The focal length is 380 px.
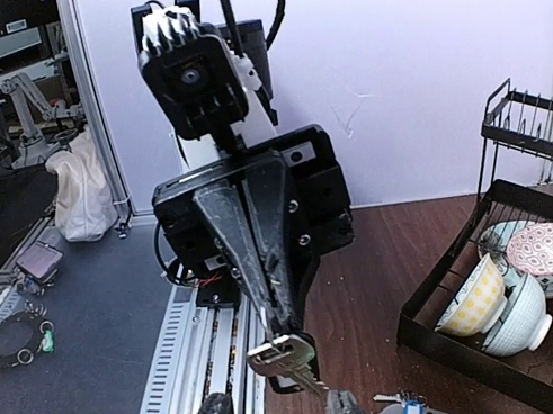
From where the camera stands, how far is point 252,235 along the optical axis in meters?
0.156

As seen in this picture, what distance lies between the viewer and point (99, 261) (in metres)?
0.701

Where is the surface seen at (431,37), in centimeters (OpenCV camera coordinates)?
(30.1, -32.7, 65.1)

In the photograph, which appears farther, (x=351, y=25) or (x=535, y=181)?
(x=535, y=181)

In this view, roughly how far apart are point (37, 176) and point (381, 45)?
3559mm

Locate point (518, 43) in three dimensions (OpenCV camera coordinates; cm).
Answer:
(51.1, -34.4, 64.5)

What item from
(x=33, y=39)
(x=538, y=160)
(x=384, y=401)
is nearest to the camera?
(x=384, y=401)

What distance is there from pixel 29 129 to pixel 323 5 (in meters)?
1.101

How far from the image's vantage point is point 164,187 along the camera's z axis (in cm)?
20.1

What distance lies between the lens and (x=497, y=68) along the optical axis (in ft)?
2.218

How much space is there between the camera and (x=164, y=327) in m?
0.541

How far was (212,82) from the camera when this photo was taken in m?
0.153

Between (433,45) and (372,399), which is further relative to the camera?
(433,45)

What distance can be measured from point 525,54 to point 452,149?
0.903 ft

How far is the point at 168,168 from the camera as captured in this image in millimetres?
785

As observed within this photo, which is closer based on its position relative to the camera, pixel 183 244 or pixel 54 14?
pixel 183 244

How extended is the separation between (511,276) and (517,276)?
0.011 meters

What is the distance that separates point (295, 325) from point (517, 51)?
2.674 ft

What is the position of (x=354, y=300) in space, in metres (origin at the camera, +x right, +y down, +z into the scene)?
(0.116, 0.140, 0.552)

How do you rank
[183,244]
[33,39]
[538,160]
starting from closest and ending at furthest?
[183,244] → [538,160] → [33,39]

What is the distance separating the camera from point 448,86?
2.299 ft

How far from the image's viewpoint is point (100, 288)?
0.632m

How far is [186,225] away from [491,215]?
0.642 m
